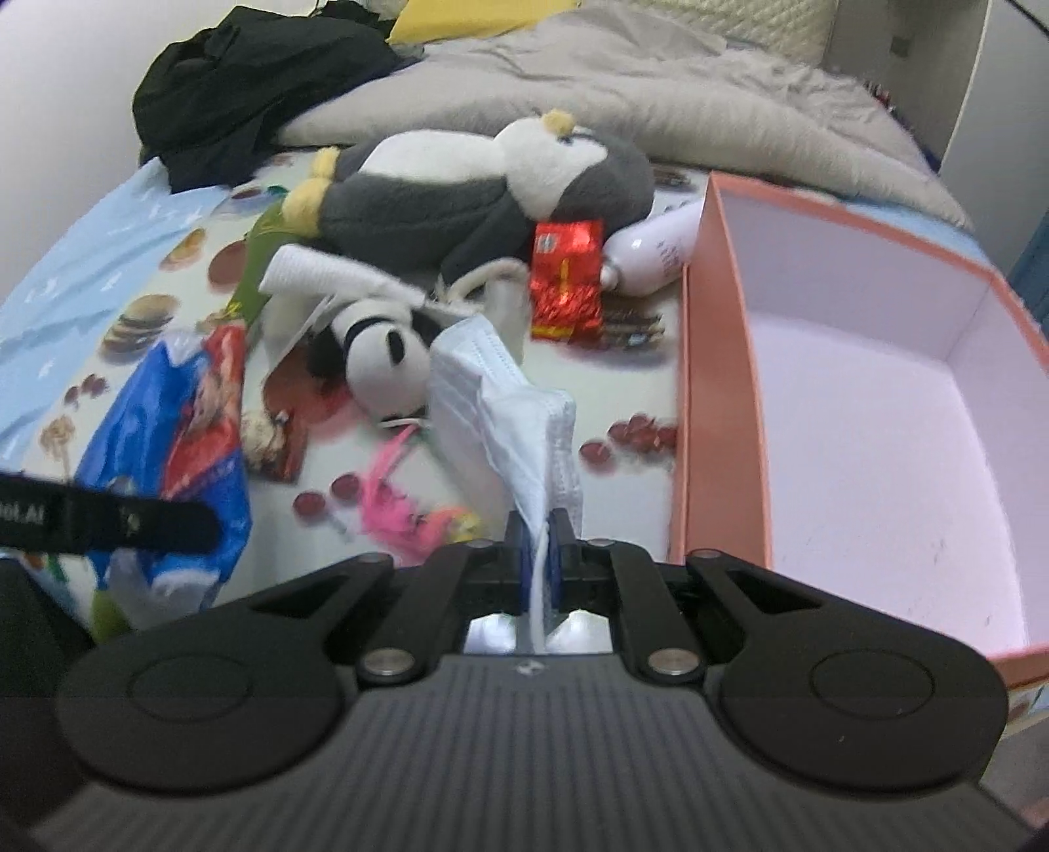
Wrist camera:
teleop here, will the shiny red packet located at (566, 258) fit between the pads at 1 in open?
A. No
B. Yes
A
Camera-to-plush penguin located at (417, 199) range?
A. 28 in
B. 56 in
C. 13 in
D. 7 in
C
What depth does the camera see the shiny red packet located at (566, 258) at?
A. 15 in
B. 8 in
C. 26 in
A
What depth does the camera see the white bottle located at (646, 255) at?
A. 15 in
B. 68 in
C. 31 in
A
